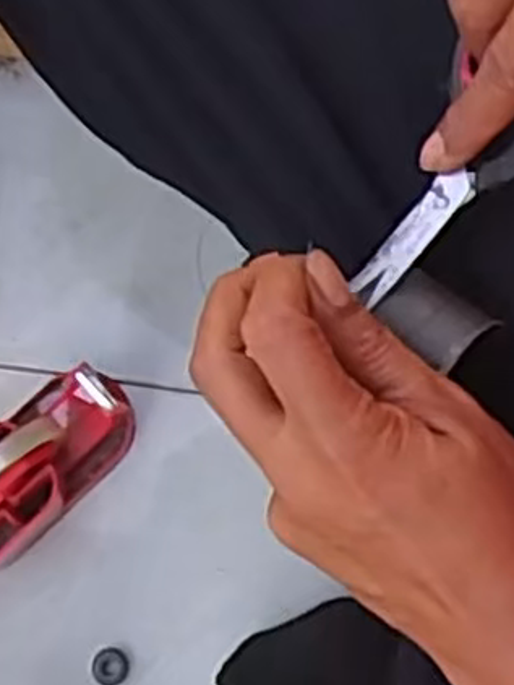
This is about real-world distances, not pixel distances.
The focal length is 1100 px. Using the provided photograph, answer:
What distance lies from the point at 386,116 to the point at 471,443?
0.459 ft

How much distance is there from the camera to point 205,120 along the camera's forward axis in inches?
17.77

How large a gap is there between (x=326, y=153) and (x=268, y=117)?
0.029 meters

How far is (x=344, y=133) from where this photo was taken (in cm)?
43.1

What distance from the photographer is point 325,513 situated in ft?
1.174

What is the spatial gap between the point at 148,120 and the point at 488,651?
25.0 centimetres

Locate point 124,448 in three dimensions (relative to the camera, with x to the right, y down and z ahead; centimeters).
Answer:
(-8.7, 6.8, 72.1)

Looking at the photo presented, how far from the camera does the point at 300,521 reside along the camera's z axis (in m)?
0.368

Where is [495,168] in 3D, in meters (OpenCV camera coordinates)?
(0.083, -0.061, 0.385)

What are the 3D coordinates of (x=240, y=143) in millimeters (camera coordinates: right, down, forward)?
(-7, -82, 447)

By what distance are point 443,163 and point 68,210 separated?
43.0cm

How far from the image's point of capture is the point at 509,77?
34.3 cm

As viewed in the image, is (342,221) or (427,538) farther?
(342,221)

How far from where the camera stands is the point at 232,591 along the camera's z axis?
2.369 feet

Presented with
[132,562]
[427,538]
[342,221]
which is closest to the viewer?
[427,538]

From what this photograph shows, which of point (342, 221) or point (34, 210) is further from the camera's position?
point (34, 210)

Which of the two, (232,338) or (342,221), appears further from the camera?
(342,221)

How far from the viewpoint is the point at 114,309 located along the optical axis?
0.750 meters

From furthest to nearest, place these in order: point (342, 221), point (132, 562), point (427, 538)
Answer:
point (132, 562) → point (342, 221) → point (427, 538)

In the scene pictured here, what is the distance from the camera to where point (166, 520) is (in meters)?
0.733

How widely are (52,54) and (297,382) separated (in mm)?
216

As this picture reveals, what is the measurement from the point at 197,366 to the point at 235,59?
13.9cm

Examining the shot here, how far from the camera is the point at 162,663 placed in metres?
0.705
